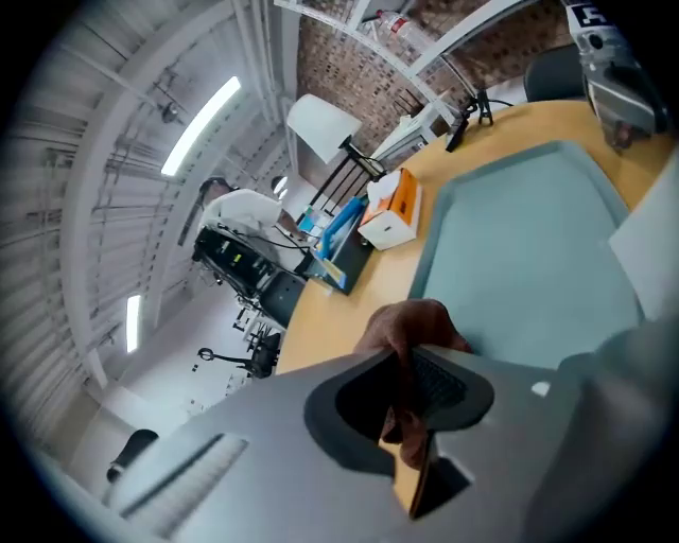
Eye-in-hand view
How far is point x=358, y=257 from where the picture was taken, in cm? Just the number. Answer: 34.3
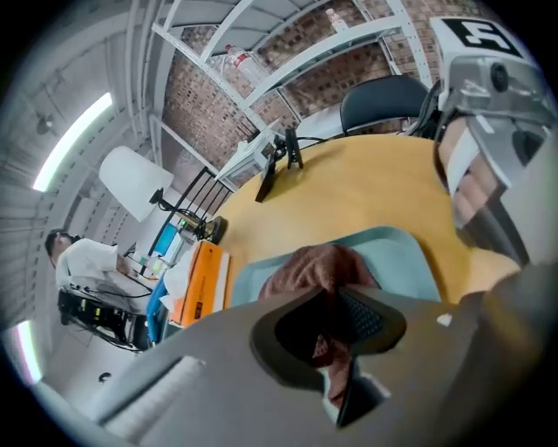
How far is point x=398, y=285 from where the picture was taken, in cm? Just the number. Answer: 8.5
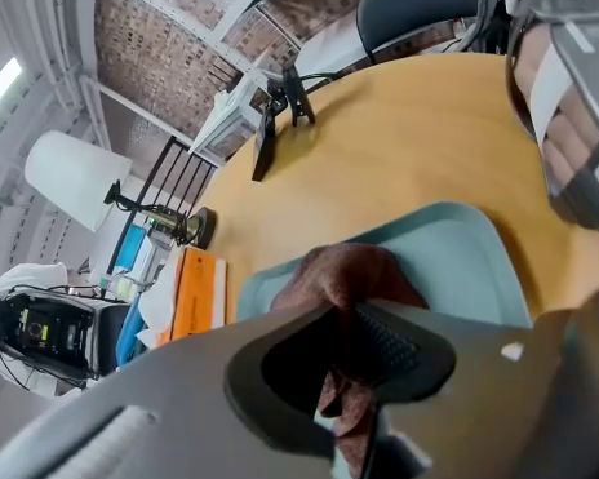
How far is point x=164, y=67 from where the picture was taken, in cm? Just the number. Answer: 114.1
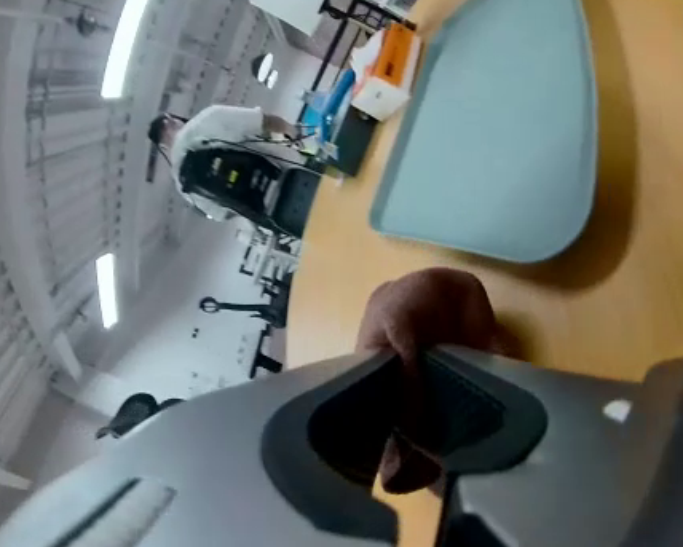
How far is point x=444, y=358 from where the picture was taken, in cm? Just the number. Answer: 9.4
